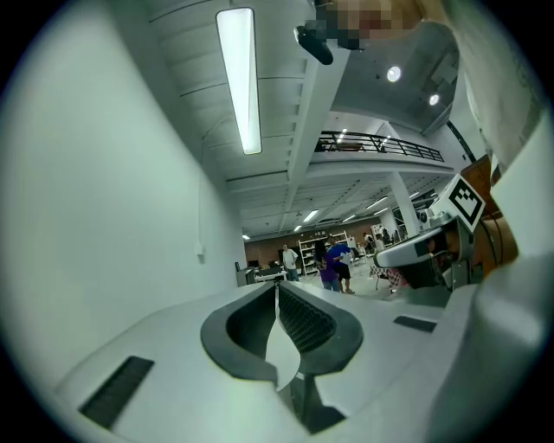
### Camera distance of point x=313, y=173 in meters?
2.02

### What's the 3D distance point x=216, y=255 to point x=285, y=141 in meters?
1.54

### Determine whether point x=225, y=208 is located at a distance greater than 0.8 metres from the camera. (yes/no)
yes

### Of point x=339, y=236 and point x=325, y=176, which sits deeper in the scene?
point x=339, y=236

